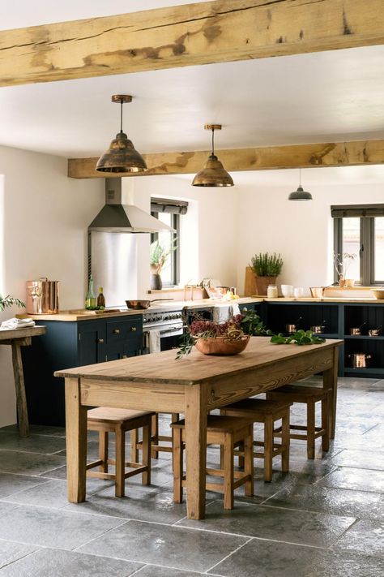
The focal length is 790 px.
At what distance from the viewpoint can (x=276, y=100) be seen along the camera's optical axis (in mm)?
5219

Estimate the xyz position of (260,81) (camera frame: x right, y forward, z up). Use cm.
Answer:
(40, 469, 122)

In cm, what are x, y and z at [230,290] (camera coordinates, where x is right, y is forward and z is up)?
(51, 1044, -3)

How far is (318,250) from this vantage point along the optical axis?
1112cm

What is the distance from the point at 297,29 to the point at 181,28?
1.70 feet

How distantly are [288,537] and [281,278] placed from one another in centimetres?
749

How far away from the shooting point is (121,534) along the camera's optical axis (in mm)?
4156

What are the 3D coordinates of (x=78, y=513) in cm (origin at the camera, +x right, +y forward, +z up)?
(-64, 452, -128)

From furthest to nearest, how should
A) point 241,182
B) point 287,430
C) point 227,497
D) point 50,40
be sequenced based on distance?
point 241,182 → point 287,430 → point 227,497 → point 50,40

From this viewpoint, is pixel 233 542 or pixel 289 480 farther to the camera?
pixel 289 480

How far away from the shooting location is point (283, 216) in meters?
11.3

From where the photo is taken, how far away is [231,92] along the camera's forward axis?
498 centimetres

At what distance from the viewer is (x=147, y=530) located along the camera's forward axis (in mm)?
4215

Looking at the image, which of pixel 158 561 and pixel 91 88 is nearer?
pixel 158 561

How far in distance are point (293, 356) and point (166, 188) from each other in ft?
15.6

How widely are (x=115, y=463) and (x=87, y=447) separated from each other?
1.49 metres

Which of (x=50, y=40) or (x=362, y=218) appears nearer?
(x=50, y=40)

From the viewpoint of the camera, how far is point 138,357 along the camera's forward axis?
210 inches

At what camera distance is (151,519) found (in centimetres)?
439

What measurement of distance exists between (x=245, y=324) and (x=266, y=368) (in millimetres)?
476

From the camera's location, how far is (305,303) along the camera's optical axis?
1049 cm

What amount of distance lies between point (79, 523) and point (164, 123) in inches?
121

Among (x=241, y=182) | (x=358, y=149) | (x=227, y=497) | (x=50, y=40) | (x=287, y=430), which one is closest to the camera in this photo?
(x=50, y=40)
